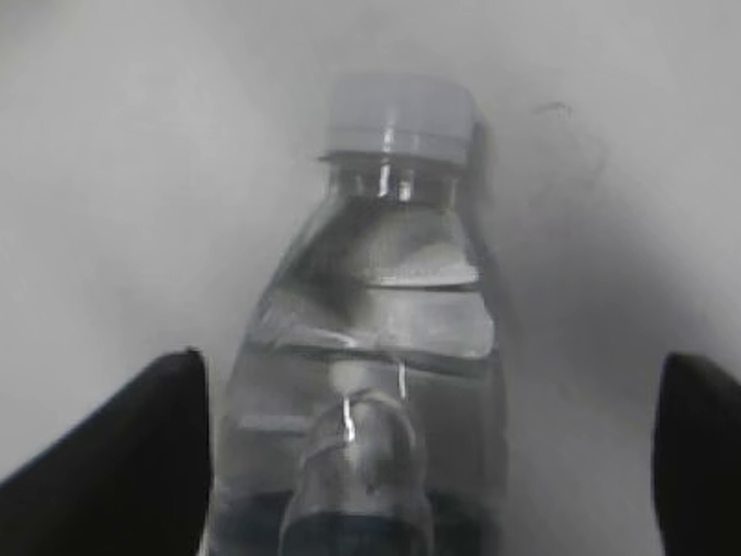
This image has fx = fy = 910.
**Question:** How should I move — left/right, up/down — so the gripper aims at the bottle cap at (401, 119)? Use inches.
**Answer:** left: 0.2 inches / up: 0.6 inches

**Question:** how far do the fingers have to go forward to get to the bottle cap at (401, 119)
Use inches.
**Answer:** 3.8 inches

